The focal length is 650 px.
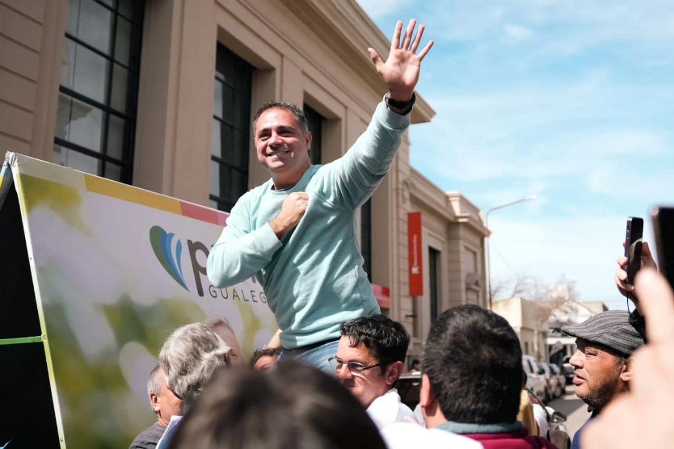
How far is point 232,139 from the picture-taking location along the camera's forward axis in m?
11.7

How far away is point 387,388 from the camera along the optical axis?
3203 millimetres

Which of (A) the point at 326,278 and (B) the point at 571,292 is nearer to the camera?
(A) the point at 326,278

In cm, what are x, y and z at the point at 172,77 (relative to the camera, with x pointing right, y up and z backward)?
(-243, 219, -962)

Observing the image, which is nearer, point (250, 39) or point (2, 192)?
point (2, 192)

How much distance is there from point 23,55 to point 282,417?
7589 mm

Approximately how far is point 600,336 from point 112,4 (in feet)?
27.4

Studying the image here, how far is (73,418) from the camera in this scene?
3785 mm

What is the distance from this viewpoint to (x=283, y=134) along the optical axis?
264cm

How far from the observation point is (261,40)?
12.2 metres

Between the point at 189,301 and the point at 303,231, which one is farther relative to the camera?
the point at 189,301

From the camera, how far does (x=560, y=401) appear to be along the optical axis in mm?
23969

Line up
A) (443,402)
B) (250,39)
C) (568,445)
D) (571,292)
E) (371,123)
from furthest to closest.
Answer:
(571,292) → (250,39) → (568,445) → (371,123) → (443,402)

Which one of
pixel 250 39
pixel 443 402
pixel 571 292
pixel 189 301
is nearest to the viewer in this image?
pixel 443 402

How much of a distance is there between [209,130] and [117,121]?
153 centimetres

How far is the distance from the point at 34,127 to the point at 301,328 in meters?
5.87

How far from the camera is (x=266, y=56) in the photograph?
12.3 meters

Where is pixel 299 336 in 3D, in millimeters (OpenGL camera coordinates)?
(-148, -449, -2588)

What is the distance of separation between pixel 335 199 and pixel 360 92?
1450 cm

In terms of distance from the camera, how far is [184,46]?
32.4 feet

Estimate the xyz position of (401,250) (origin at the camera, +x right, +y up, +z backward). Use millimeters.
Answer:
(1874, -746, -18734)

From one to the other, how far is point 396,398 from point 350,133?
1333 centimetres

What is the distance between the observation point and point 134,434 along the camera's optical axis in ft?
13.8
